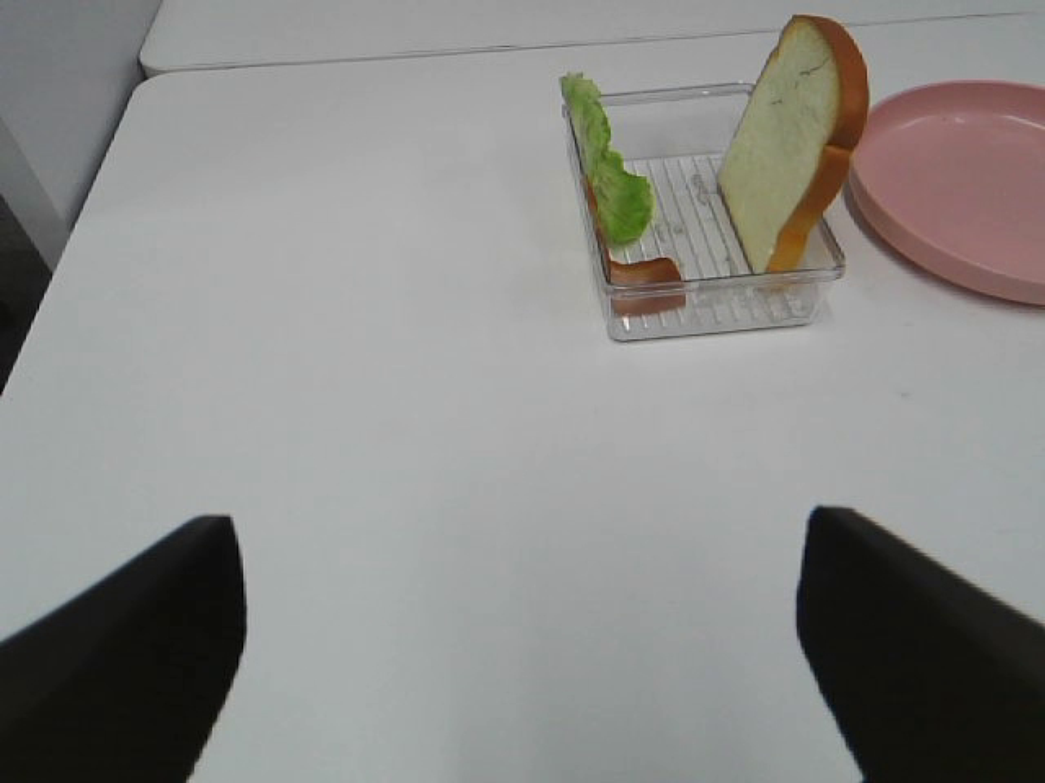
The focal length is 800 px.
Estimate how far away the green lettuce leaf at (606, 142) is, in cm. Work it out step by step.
Real size ≈ 10.4 cm
Opposite edges: (588, 80), (634, 240)
Apparent size = sqrt((634 - 588)^2 + (240 - 80)^2) = 166 px
Distance from the camera = focal length * real size / apparent size = 800 * 10.4 / 166 = 50.1 cm
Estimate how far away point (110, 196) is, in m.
0.572
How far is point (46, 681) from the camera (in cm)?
7.5
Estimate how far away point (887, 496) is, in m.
0.400
